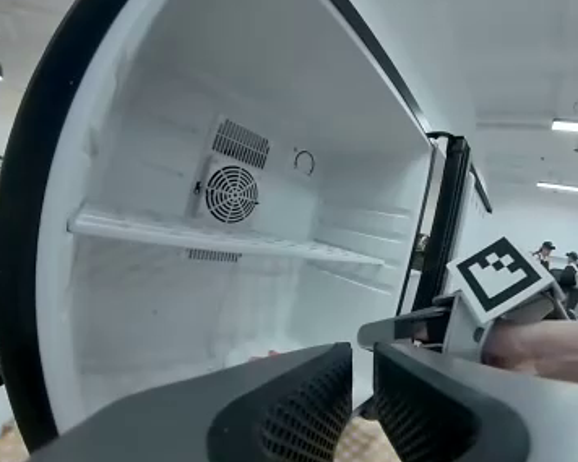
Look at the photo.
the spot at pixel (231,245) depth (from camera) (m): 0.20
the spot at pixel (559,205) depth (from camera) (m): 3.08
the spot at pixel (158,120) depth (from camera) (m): 0.29
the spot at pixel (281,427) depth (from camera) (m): 0.07
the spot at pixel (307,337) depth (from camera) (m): 0.45
